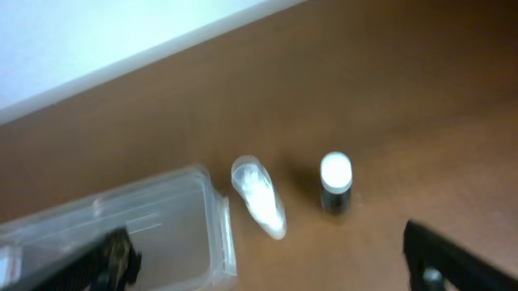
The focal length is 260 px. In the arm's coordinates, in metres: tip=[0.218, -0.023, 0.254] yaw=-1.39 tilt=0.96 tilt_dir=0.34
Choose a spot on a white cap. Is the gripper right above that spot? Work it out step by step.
White cap: at (335, 165)
Going straight down, the gripper lands at: (307, 277)
Offset right in the picture ≈ 0.044 m
Offset up in the picture ≈ 0.096 m
Picture right, in the arm's axes = (cos(yaw), sin(yaw)) = (cos(-1.39), sin(-1.39)) = (0.180, -0.984)
Picture up, in the arm's axes = (-sin(yaw), cos(yaw)) = (0.984, 0.180)
Move = offset right × picture right + offset up × picture up = 0.044 × (0.180, -0.984) + 0.096 × (0.984, 0.180) = (0.102, -0.026) m
Target = tip + move = (0.218, -0.023) + (0.102, -0.026) = (0.320, -0.049) m
Distance to move = √(0.102² + (-0.026)²) = 0.105 m
Lined up (within 0.02 m)? 0.105 ≥ 0.02, so no
